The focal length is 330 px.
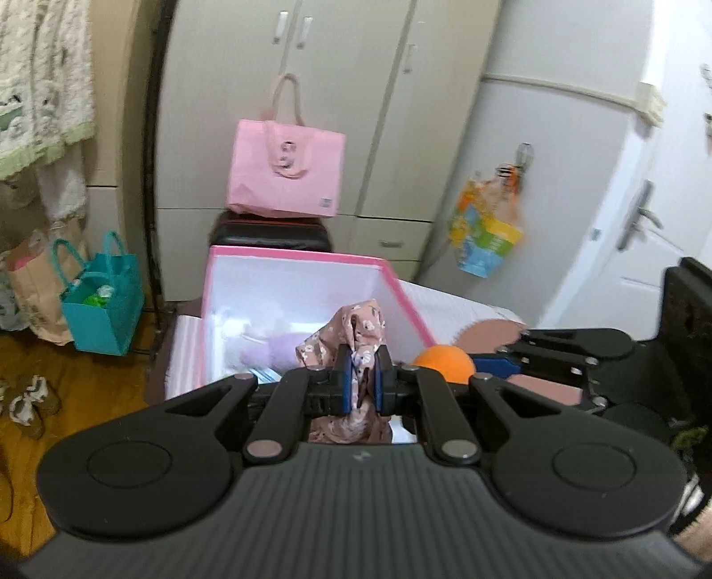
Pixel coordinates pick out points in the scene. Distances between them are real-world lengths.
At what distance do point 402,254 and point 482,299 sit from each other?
42.8 centimetres

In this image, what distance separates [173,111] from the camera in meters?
0.75

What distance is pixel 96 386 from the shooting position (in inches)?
31.90

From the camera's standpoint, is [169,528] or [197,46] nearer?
[169,528]

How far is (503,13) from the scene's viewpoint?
894 mm

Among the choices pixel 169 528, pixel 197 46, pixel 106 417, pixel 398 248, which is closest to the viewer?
pixel 169 528

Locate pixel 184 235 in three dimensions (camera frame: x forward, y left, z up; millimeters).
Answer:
(982, 575, 131)

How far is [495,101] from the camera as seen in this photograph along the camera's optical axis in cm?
100.8

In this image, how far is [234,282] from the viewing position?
14.18 inches

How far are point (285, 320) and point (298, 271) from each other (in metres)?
0.07

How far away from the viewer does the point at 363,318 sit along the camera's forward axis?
0.15 m

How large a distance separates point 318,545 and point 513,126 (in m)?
1.16

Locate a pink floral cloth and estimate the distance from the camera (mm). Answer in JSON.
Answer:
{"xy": [356, 330], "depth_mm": 143}

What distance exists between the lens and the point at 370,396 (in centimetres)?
12.8

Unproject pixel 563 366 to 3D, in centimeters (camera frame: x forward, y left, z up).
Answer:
(16.8, -12.3, -5.5)

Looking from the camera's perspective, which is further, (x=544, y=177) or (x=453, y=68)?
(x=453, y=68)

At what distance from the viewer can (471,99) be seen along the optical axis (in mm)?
1058

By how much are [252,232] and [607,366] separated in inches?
34.01
